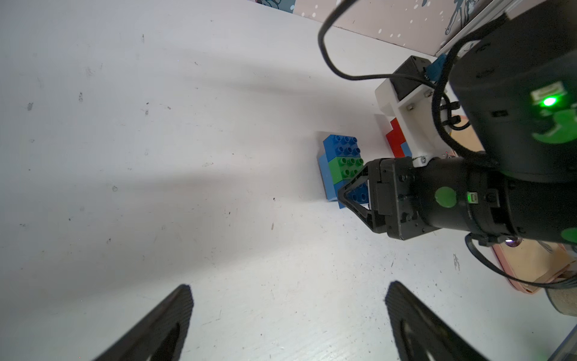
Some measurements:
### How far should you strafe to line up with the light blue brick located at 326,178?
About 5.7 centimeters right, I think.

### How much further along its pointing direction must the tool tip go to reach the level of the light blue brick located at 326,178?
Roughly 19.8 centimeters ahead of the tips.

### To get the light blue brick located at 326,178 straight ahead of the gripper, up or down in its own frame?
It's down.

